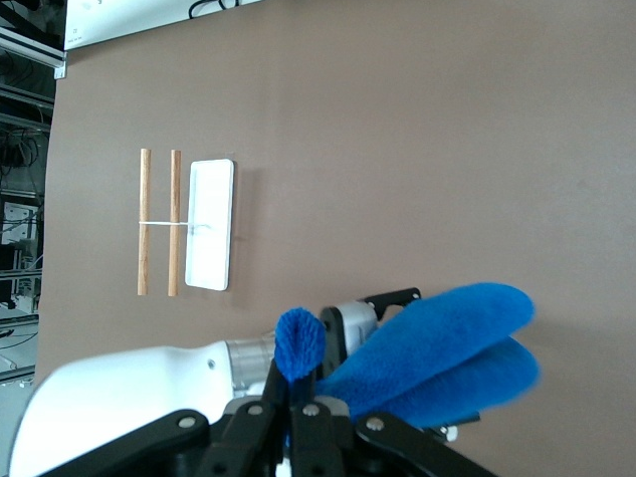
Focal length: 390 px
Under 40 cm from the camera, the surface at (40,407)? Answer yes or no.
Yes.
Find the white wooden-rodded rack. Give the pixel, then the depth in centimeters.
(189,224), 75 cm
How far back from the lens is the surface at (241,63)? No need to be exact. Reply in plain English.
Estimated at 71 cm.
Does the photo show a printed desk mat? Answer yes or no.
No.
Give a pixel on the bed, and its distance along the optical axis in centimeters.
I can't spot any bed.
